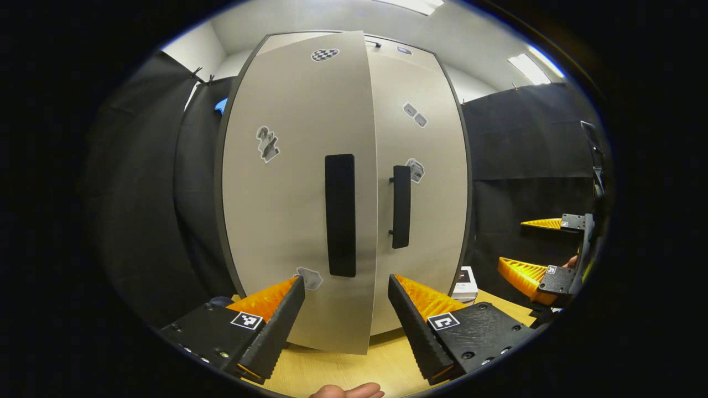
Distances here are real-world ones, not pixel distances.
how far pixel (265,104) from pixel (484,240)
Best guess: 1297 mm.
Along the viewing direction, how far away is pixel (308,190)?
About 171 mm.
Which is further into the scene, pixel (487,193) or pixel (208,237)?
Looks like pixel (487,193).
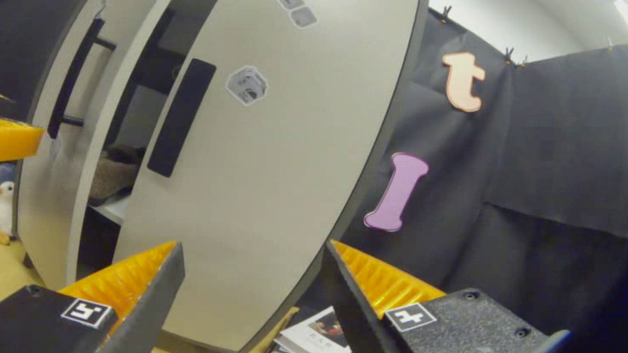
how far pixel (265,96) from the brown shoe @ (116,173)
Best guess: 255 mm.
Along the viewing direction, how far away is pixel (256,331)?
About 369 mm.
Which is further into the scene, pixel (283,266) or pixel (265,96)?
Looks like pixel (283,266).
